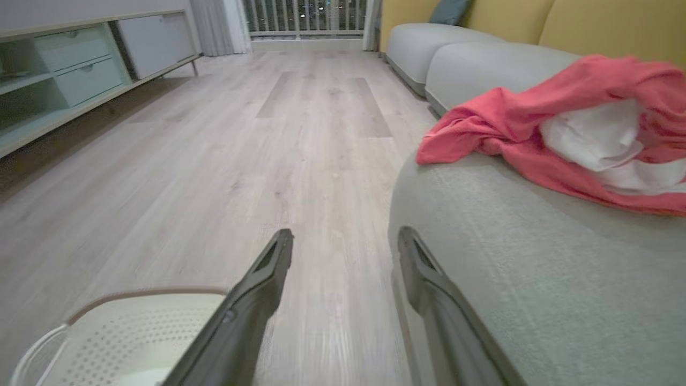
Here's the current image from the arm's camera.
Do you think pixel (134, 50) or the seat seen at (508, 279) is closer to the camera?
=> The seat seen at (508, 279) is nearer.
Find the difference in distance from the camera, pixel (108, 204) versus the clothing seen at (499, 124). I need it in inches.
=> Around 22.5 inches deeper.
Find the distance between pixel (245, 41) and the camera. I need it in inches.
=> 135.6 inches or so.
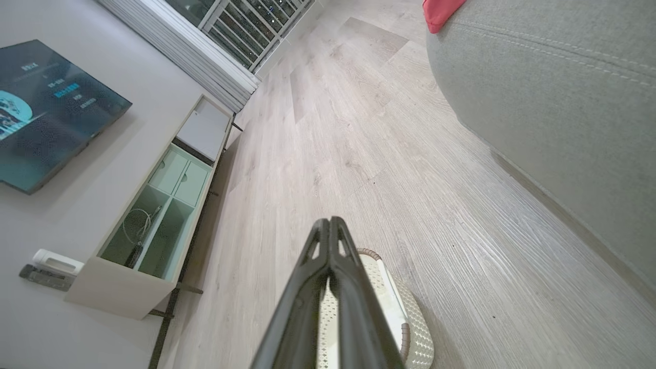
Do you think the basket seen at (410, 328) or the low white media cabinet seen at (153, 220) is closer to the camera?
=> The basket is nearer.
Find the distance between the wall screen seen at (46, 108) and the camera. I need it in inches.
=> 59.6 inches or so.
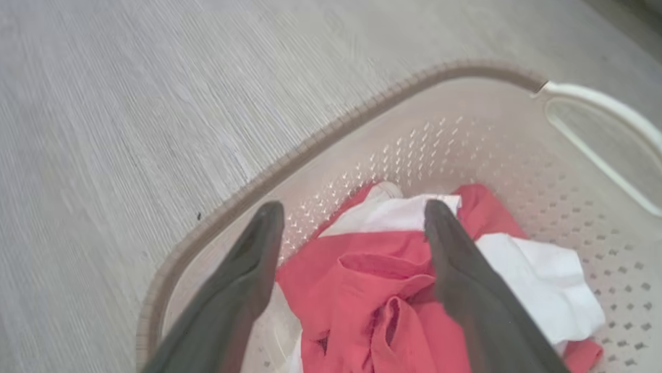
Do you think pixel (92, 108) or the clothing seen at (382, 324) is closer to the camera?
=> The clothing seen at (382, 324) is nearer.
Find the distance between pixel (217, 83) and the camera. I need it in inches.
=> 17.8 inches or so.
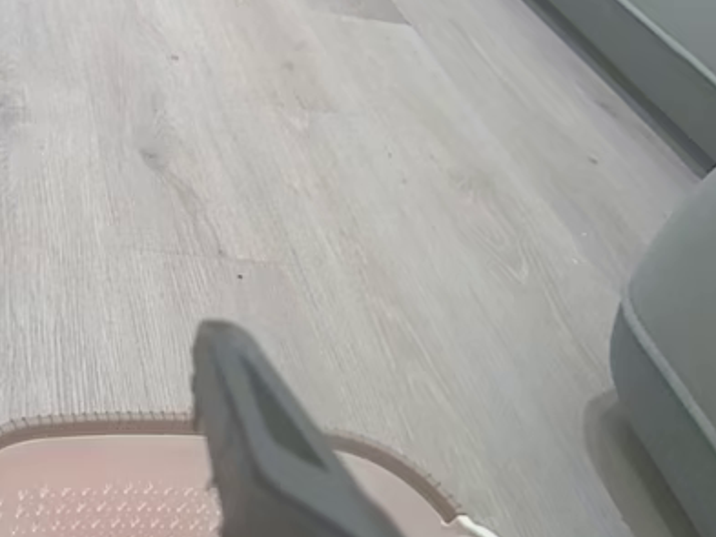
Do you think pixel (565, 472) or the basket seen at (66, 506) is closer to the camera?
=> The basket seen at (66, 506) is nearer.
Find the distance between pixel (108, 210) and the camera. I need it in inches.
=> 34.4 inches or so.
